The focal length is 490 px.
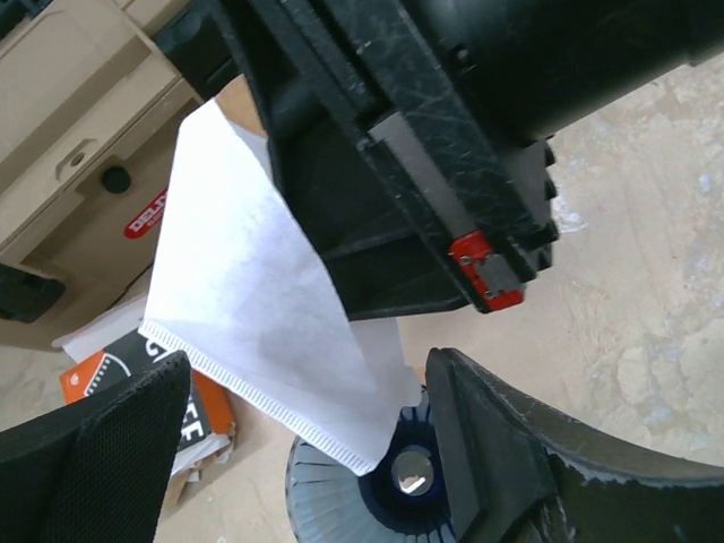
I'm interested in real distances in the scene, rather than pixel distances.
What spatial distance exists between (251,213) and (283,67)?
4.2 centimetres

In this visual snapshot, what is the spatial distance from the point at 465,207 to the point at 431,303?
0.04 m

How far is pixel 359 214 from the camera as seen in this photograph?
0.13 meters

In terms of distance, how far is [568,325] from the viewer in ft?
1.33

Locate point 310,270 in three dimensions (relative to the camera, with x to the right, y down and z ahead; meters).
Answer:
(-0.015, 0.000, 0.142)

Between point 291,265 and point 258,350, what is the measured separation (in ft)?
0.11

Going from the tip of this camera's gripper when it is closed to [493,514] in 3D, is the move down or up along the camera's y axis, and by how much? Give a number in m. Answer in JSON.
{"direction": "down", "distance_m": 0.021}

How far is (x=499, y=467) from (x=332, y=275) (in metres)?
0.07

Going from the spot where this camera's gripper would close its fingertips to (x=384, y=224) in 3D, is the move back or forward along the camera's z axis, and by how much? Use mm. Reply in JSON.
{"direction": "back", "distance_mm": 19}

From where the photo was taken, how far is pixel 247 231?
0.14 metres

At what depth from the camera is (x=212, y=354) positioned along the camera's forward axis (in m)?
0.15

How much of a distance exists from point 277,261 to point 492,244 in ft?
0.22

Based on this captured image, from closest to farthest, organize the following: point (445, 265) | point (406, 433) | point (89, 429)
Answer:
point (89, 429), point (445, 265), point (406, 433)

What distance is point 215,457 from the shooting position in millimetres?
439

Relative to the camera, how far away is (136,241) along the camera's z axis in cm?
48.7

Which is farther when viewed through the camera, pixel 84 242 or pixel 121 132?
pixel 84 242

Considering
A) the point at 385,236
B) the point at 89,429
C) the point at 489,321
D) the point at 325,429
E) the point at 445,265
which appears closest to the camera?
the point at 89,429

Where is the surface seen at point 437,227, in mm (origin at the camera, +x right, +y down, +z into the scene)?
(16, -9, 103)

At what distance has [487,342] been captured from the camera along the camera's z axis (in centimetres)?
41.8

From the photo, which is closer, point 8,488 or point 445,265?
point 8,488

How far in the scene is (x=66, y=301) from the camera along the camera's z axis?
0.46 metres

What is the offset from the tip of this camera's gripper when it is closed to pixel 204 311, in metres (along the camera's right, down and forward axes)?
(-0.037, -0.013, 0.007)

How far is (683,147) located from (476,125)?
43.5cm

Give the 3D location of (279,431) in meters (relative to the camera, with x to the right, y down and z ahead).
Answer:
(-0.075, 0.146, 0.439)

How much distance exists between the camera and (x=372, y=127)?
3.82 inches

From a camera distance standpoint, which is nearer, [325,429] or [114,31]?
[325,429]

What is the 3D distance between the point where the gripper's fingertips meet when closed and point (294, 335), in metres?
0.01
